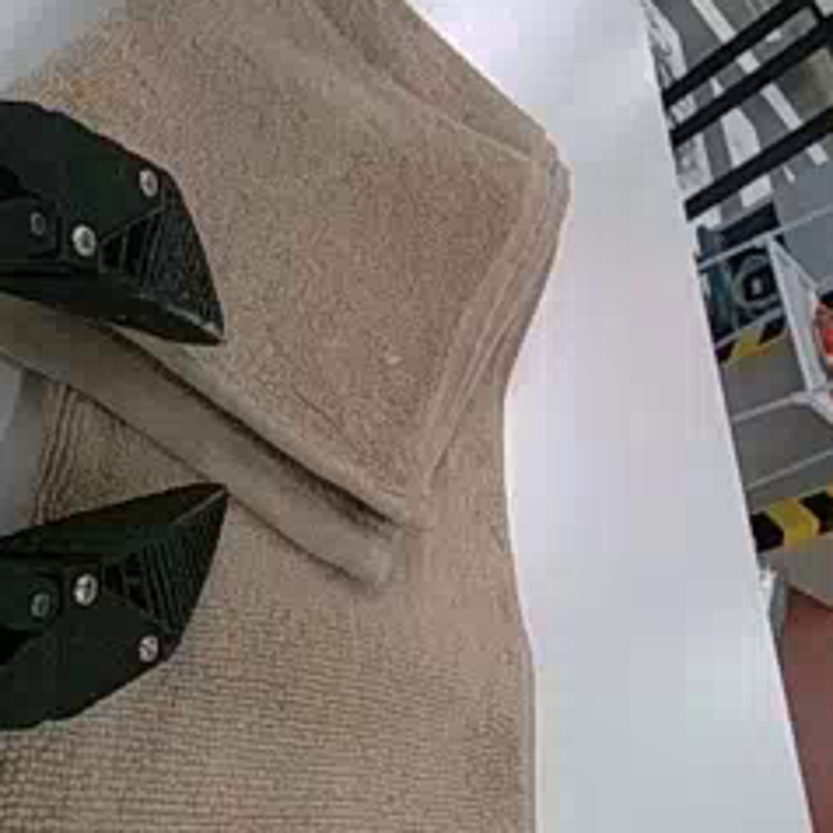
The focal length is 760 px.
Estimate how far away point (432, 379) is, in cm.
26.8
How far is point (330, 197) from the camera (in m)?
0.27
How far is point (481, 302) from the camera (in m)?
0.30
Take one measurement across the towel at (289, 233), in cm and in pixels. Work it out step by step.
Real size: about 16.8 cm
Opposite edges: (42, 73), (491, 364)
Size in the image = sqrt((491 - 42)^2 + (364 - 73)^2) = 535 px
